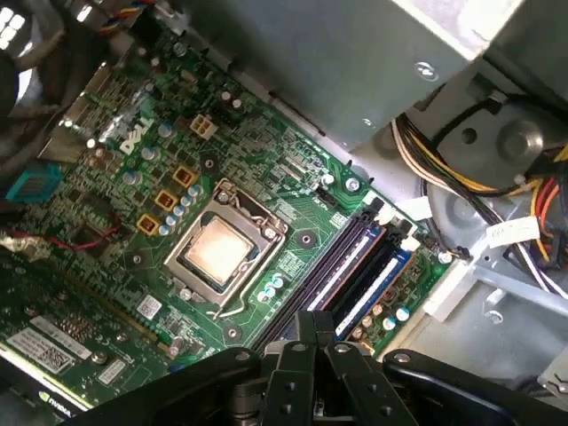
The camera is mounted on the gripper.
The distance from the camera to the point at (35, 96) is 5.7 in.
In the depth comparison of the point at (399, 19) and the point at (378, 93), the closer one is the point at (399, 19).
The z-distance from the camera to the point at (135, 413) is 3.0 in.
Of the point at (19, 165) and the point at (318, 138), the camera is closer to the point at (19, 165).
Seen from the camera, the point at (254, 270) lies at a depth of 8.4 in.
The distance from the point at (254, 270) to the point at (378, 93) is 5.2 in.
